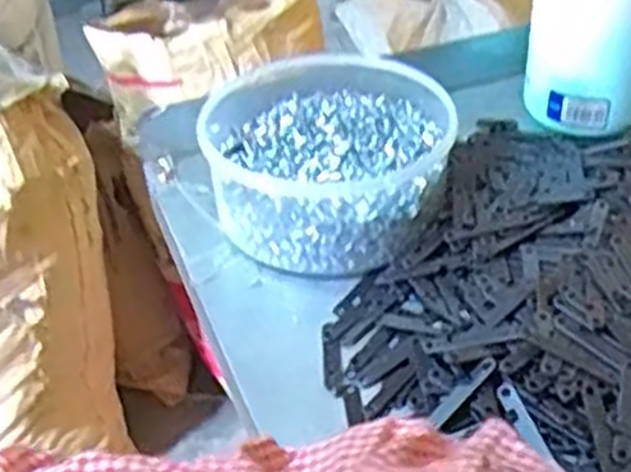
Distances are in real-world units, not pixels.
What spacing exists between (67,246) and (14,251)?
7.2 centimetres

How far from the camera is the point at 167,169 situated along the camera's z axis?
65.5 centimetres

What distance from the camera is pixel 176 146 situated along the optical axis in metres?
0.655

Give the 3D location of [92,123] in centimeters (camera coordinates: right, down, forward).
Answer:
(-35.9, -18.2, 155.9)

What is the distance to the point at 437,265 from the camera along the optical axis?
1.740 feet

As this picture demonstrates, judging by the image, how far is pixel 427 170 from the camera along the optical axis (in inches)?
21.16

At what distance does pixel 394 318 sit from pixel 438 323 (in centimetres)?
3.3

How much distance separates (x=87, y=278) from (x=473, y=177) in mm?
806

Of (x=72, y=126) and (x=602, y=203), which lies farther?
(x=72, y=126)

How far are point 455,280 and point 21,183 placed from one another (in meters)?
0.896

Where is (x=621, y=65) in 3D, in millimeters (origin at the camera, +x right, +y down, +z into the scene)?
(200, -111, 614)

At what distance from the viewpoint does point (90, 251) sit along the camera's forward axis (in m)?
1.294

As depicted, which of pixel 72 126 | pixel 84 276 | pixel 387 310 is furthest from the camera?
pixel 72 126

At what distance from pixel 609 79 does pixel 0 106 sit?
0.802 meters

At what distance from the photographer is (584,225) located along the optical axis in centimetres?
52.7

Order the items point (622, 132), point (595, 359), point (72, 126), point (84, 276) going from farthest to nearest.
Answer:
point (72, 126), point (84, 276), point (622, 132), point (595, 359)

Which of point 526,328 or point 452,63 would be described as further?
point 452,63

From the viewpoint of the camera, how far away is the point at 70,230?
4.185ft

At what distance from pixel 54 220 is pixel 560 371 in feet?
3.126

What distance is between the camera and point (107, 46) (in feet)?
4.554

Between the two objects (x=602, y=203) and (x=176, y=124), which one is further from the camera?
(x=176, y=124)

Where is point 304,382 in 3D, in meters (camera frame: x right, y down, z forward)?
(-0.005, 0.076, 0.488)

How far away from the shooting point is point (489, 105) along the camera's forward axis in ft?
2.295
